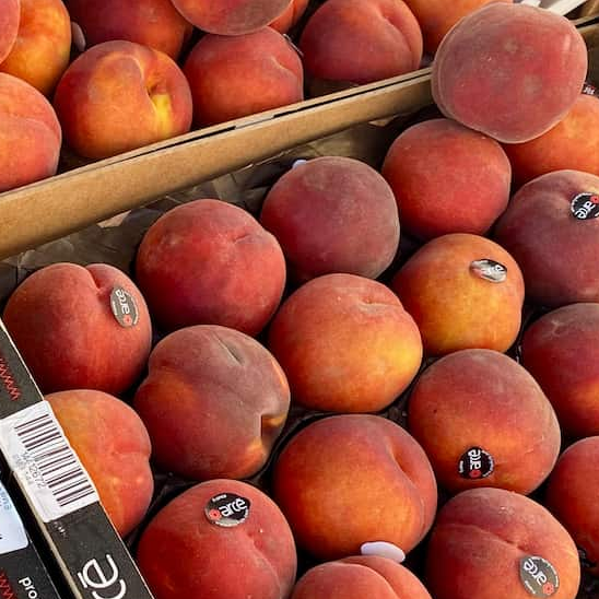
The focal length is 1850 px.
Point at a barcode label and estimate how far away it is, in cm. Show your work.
Position in the image: (45, 462)
Endpoints: (14, 413), (73, 511)
Apparent span = √((73 − 14)² + (511 − 413)²) = 114 px
Actual span ≈ 4.6 cm
Distance = focal length × actual span ÷ apparent span = 1850 × 4.6 ÷ 114 = 74.6 cm
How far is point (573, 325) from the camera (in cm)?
94.4
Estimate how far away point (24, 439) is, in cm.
75.3
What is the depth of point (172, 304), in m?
0.906
